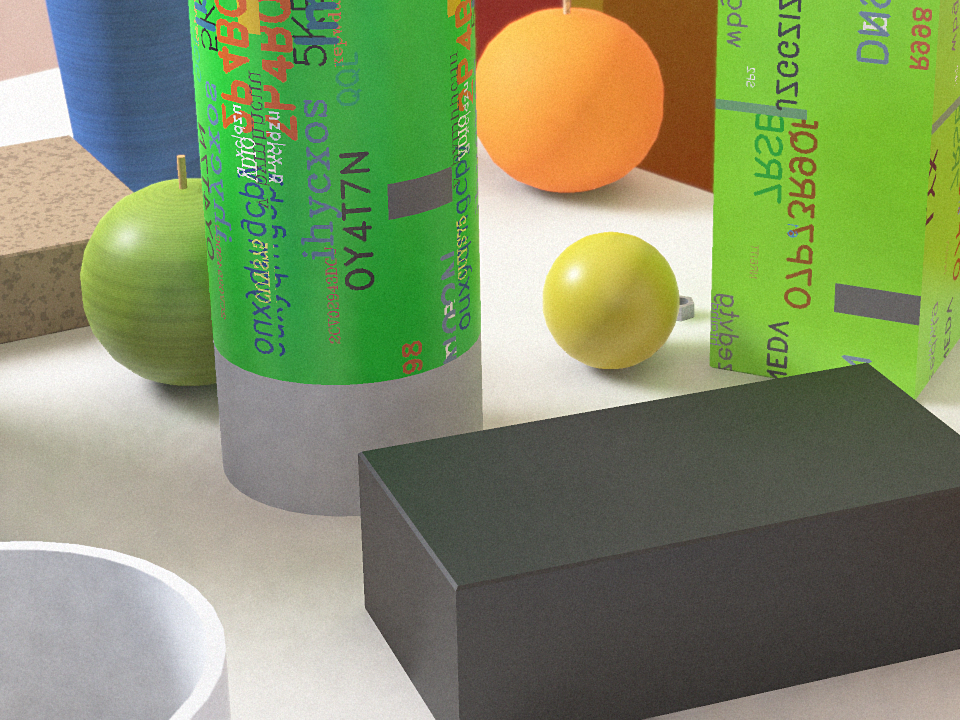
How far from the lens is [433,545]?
20.54 inches

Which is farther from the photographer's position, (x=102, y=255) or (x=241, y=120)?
(x=102, y=255)

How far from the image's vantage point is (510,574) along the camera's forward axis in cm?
50.9

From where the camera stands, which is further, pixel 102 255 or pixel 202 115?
pixel 102 255

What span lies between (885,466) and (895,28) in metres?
0.154

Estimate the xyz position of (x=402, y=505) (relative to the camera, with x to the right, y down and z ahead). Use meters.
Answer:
(-0.018, 0.034, 0.540)

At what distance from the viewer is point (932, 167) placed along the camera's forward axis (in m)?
0.664

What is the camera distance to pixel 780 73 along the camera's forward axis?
669 millimetres

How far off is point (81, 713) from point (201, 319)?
258 mm

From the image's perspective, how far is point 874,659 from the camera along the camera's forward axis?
1.816ft

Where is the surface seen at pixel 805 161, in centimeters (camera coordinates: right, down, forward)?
(9.6, -5.9, 67.7)

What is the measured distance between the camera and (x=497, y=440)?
1.872ft

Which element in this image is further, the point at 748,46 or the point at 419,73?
the point at 748,46

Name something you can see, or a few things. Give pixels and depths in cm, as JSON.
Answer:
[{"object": "ball", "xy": [610, 300], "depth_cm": 69.3}]

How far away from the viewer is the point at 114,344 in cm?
69.1

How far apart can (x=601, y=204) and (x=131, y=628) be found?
0.460 m

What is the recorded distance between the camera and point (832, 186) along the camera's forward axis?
2.217ft
